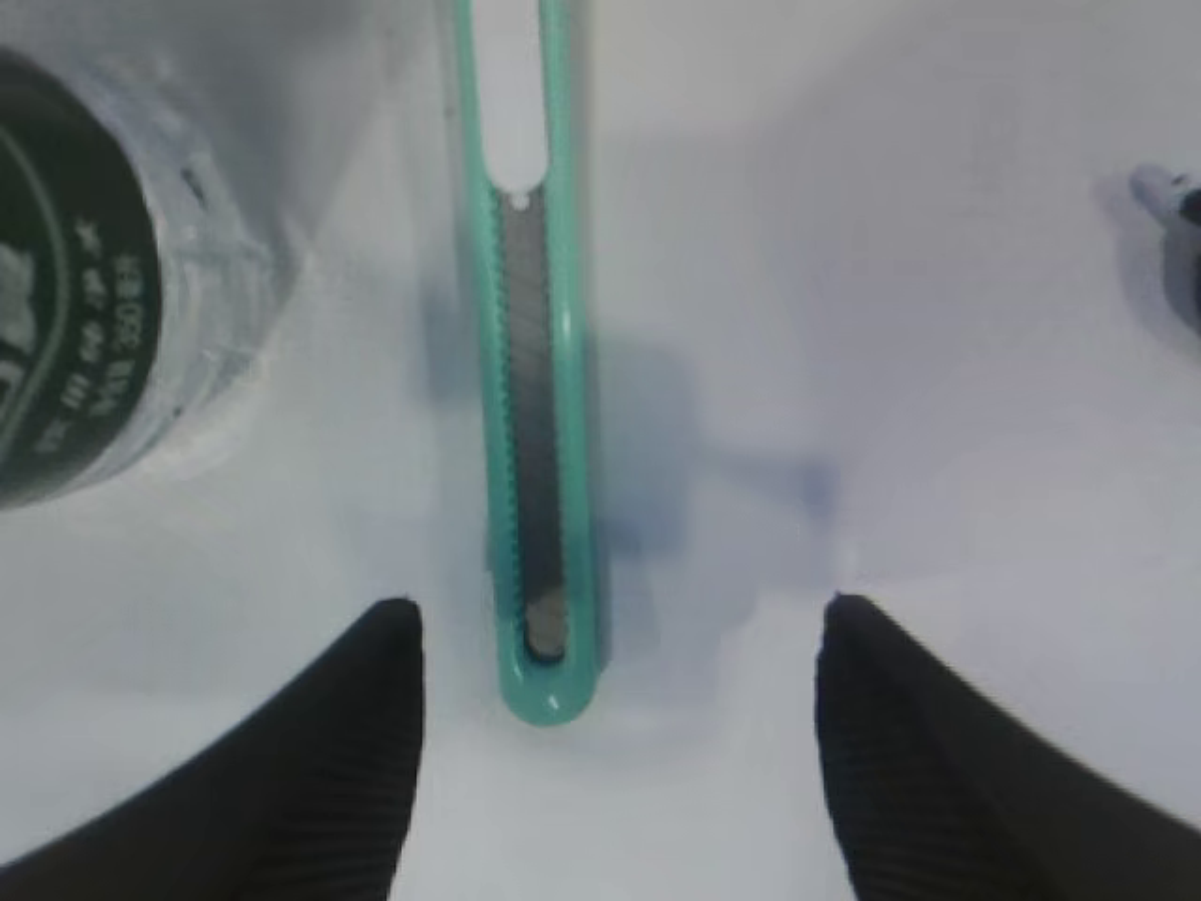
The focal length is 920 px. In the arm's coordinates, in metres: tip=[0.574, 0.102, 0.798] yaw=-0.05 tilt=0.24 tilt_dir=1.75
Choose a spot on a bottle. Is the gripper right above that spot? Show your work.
Bottle: at (136, 271)
Spot straight below the gripper: (626, 596)
Gap right in the image ≈ -0.058 m
Gap up in the image ≈ 0.050 m
Image right, in the arm's axes = (cos(yaw), sin(yaw)) = (cos(-0.05), sin(-0.05)) = (0.999, -0.050)
Image up, in the arm's axes = (-sin(yaw), cos(yaw)) = (0.050, 0.999)
Move = gap right × image right + gap up × image up = -0.058 × (0.999, -0.050) + 0.050 × (0.050, 0.999) = (-0.055, 0.053) m
Goal = tip + move = (0.574, 0.102) + (-0.055, 0.053) = (0.519, 0.155) m
Distance to move = √((-0.055)² + 0.053²) = 0.076 m
Lined up (within 0.02 m)? 0.076 ≥ 0.02, so no
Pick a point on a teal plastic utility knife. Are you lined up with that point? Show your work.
Teal plastic utility knife: at (515, 42)
Spot straight below the gripper: (626, 596)
Gap right in the image ≈ -0.017 m
Gap up in the image ≈ 0.084 m
Image right, in the arm's axes = (cos(yaw), sin(yaw)) = (cos(-0.05), sin(-0.05)) = (0.999, -0.050)
Image up, in the arm's axes = (-sin(yaw), cos(yaw)) = (0.050, 0.999)
Move = gap right × image right + gap up × image up = -0.017 × (0.999, -0.050) + 0.084 × (0.050, 0.999) = (-0.013, 0.085) m
Goal = tip + move = (0.574, 0.102) + (-0.013, 0.085) = (0.561, 0.187) m
Distance to move = √((-0.013)² + 0.085²) = 0.086 m
Lined up (within 0.02 m)? 0.086 ≥ 0.02, so no
